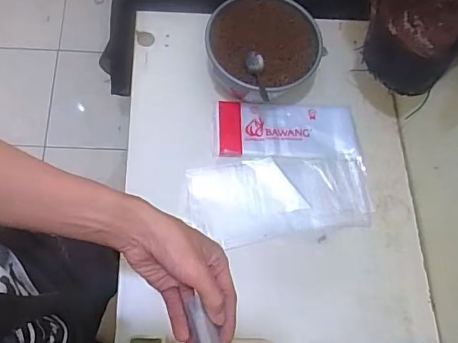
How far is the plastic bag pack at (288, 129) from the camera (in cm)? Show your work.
Edge pixels: (216, 128), (355, 130)
Actual size ≈ 25.1 cm
Size in pixels = √((355 − 216)² + (130 − 128)²) = 139 px
Focal length ≈ 440 px
Distance = focal length × actual size / size in pixels = 440 × 25.1 / 139 = 79.5 cm
